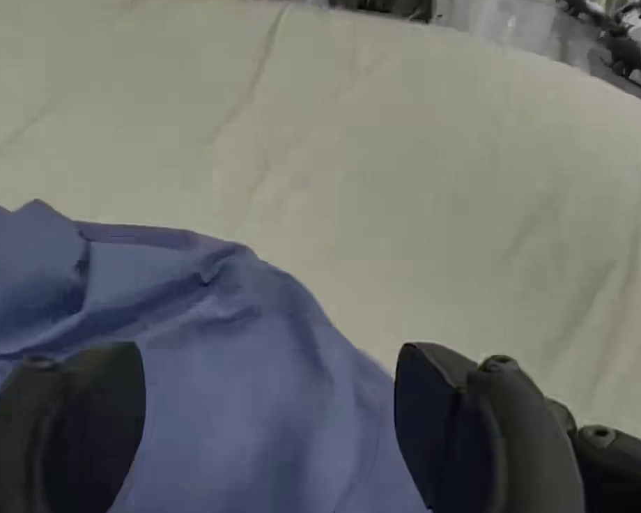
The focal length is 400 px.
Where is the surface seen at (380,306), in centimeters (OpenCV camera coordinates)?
(3.9, 3.3, 25.8)

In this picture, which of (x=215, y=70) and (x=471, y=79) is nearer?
(x=215, y=70)

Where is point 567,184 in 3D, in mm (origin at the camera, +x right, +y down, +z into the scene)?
(273, -64, 381)

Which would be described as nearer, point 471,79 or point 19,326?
point 19,326

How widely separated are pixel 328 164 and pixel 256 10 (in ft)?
1.379

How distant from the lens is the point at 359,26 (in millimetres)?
576

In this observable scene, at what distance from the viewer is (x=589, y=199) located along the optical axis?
1.218 feet

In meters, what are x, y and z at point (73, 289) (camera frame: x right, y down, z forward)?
(-0.141, 0.025, 0.201)

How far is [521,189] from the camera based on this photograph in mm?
359

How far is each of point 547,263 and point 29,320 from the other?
375 mm

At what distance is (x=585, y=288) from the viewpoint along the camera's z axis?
29.3cm

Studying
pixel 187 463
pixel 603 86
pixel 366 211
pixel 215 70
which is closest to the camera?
pixel 187 463

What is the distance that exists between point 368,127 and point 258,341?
253 millimetres

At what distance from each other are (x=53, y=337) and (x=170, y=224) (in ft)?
0.372

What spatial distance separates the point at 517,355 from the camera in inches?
9.80

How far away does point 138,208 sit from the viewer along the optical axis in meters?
0.267

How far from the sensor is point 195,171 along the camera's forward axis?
301 mm

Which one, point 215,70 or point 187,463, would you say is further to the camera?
point 215,70

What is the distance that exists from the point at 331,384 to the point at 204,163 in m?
0.203

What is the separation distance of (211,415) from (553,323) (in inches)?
9.46

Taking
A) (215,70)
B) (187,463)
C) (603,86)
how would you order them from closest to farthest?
(187,463), (215,70), (603,86)

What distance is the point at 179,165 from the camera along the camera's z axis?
0.992 feet

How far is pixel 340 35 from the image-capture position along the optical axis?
537 mm
